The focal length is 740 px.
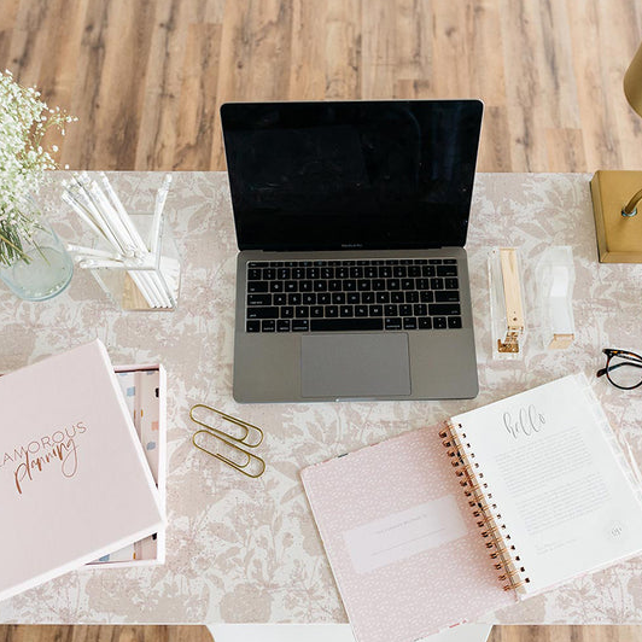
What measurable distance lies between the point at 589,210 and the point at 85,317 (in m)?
0.81

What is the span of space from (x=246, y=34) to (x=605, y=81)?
3.46 feet

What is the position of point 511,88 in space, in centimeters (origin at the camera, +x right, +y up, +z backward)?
(55, 66, -214)

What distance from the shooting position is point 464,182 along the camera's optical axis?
1031 mm

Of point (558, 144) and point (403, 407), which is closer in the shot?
point (403, 407)

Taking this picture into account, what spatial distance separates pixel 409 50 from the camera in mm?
2206

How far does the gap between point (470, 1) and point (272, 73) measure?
65cm

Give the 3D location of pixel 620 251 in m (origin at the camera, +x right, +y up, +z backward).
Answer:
(0.46, 0.11, -1.12)

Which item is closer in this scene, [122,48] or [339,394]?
[339,394]

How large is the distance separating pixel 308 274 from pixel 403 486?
35 cm

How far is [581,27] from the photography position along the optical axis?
2.22m

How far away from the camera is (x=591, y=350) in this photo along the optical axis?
1.08 metres

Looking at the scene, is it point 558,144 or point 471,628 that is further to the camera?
point 558,144

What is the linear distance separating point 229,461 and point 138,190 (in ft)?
1.61

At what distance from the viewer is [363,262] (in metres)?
1.13

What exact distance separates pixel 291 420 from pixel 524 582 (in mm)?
383

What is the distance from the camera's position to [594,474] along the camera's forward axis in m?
0.98

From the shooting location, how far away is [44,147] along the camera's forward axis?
6.84 feet

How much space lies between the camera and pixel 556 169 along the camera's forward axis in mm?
2031

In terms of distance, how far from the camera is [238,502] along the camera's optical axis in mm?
1005

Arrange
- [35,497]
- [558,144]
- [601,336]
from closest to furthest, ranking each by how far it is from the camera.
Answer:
[35,497], [601,336], [558,144]

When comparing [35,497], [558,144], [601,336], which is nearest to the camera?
[35,497]

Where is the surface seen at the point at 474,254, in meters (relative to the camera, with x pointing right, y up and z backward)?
(0.24, 0.10, -1.15)
